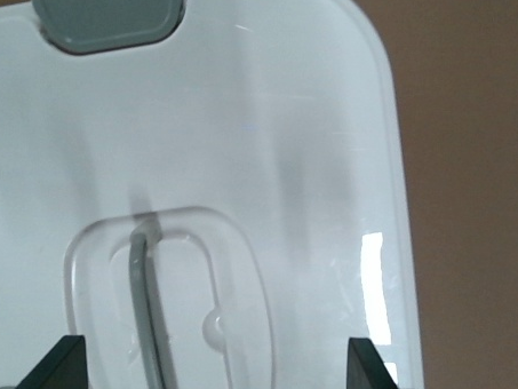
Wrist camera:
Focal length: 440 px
Rejecting the object shown higher in the frame, which of the recessed grey handle at pixel (x=152, y=339) or the grey clip at pixel (x=111, y=6) would be chosen? Answer in JSON.
Answer:
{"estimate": "the recessed grey handle"}
If you cut the picture in two and binned the half with the recessed grey handle at pixel (x=152, y=339), which half, right or left, did you bin? Answer in JSON.
Answer:
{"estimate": "left"}
